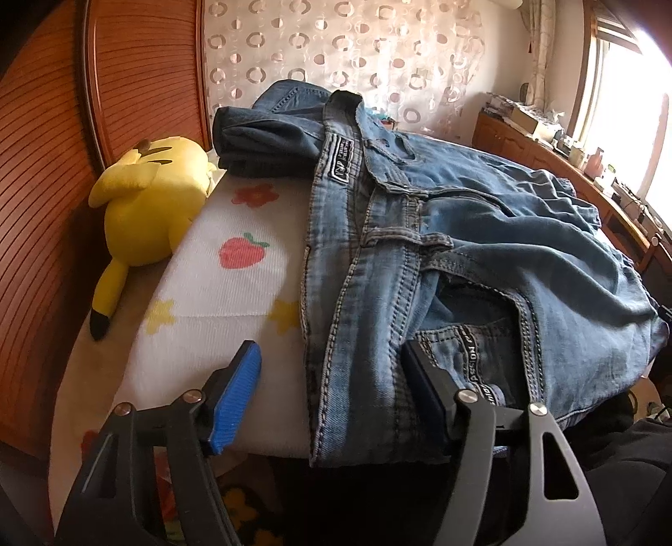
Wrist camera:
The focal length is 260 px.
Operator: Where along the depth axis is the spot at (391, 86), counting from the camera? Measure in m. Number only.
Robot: 1.493
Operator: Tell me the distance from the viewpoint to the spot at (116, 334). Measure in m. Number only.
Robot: 0.310
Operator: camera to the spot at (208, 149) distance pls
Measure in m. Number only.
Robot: 1.005
